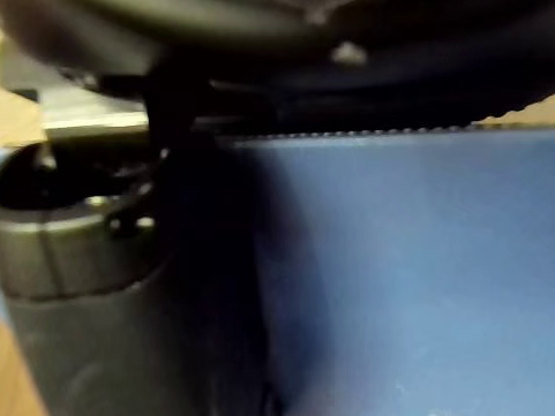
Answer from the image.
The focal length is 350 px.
Question: Tell me the distance from the viewpoint to the blue folder at (472,292). Answer in millimeters. Number only.
Answer: 65

Question: Estimate the camera's range to point (179,408). Answer in millimeters. Number only.
Answer: 60

Question: What's the depth of point (530,305) in this frame? Answer in millimeters. Number only.
Answer: 63

Question: Tell which is farther away: point (360,50) or point (335,292).
Answer: point (335,292)

Question: Work out how far the blue folder at (472,292) is from point (360,50). Answer in millimeters. Number only.
Answer: 49

Question: Need depth of point (387,160) from the camera. Answer in millimeters. Number only.
Answer: 61

Question: How far off is point (263,151) from whoever took this picture? Answer in millimeters. Number only.
Answer: 68

